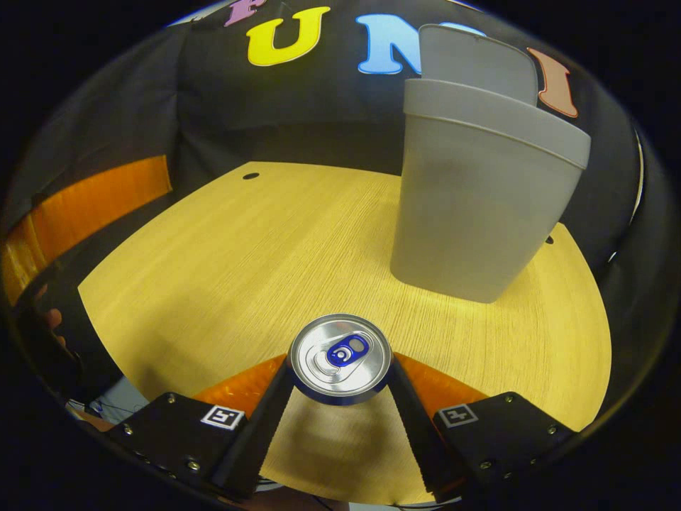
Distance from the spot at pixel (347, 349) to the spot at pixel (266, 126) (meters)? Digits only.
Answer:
0.742
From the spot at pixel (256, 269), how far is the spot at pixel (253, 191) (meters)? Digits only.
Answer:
0.317
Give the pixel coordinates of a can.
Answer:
(340, 358)
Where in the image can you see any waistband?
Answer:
not visible
